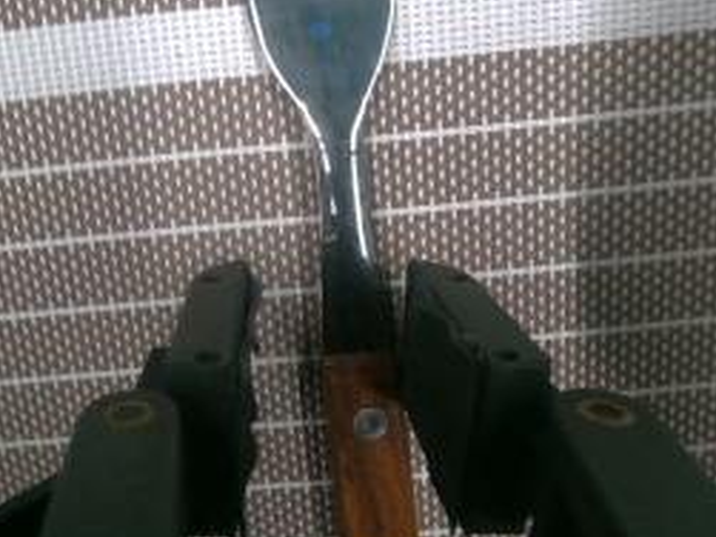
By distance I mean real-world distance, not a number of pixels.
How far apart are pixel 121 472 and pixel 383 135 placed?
0.071 metres

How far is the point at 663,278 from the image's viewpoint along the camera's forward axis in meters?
0.120

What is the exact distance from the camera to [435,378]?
0.266 ft

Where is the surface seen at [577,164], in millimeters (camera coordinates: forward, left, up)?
(114, -38, 18)

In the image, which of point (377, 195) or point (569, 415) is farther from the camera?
point (377, 195)

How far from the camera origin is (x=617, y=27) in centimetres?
11.0

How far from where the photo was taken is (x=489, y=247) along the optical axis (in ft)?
0.378

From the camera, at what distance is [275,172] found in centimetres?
10.6

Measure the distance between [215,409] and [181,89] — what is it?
0.184ft

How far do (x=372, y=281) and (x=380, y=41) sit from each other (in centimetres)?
3.9

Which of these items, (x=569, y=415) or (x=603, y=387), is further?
(x=603, y=387)

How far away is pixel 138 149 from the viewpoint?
0.333 feet

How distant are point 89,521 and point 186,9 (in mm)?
79

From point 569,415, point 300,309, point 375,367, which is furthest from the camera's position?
point 300,309

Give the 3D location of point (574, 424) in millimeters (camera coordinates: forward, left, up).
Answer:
(68, -22, -16)

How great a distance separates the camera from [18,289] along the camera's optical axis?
0.104m

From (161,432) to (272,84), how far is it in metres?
0.061

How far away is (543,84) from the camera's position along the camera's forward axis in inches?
4.34

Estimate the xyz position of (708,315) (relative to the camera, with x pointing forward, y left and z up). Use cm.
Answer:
(12.3, -6.4, -0.9)

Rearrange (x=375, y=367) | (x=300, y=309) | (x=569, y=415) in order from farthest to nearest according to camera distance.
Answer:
(x=300, y=309) > (x=375, y=367) > (x=569, y=415)

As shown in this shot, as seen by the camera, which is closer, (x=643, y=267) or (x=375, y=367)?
(x=375, y=367)

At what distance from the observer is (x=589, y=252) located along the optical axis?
118mm
